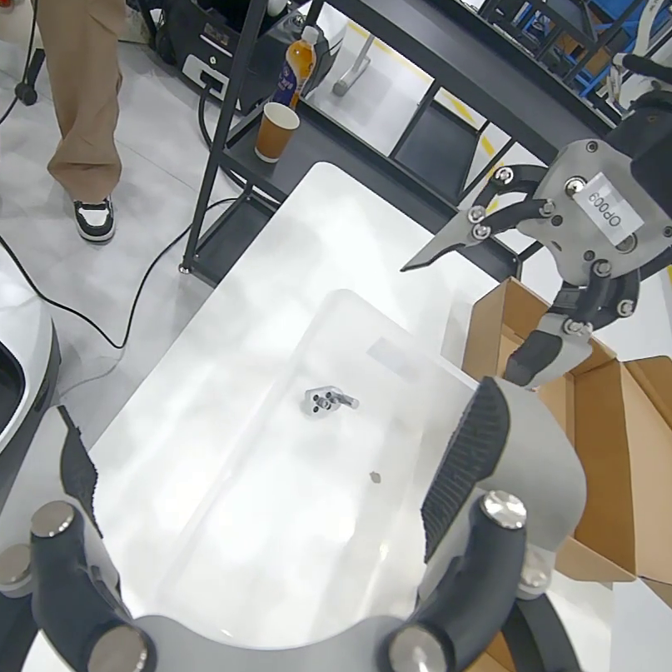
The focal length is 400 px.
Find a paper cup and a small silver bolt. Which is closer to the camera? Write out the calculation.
Paper cup: at (278, 126), depth ≈ 73.2 cm
Small silver bolt: at (415, 654), depth ≈ 5.3 cm
Depths: 5.3 < 73.2
Closer: small silver bolt
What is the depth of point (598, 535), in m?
0.423
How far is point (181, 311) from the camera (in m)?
1.021
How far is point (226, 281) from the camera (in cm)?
41.3
